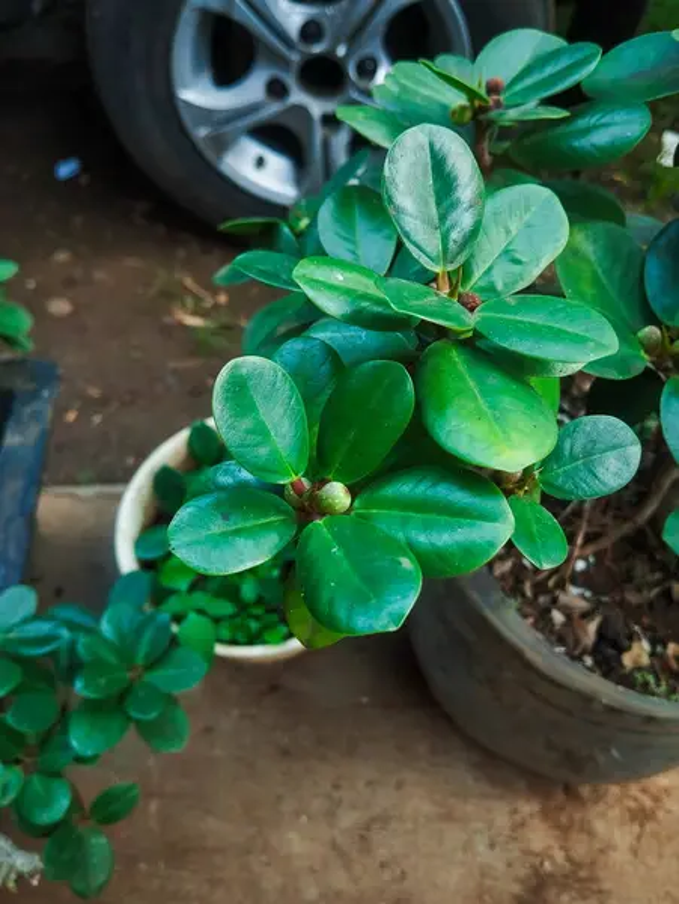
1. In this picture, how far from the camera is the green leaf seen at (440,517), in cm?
63.9 centimetres
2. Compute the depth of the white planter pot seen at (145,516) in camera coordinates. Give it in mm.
1059 millimetres
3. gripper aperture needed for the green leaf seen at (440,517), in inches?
2.0 inches
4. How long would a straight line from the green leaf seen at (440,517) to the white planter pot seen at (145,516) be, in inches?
18.2 inches
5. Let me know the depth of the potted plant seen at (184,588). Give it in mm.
1019 millimetres
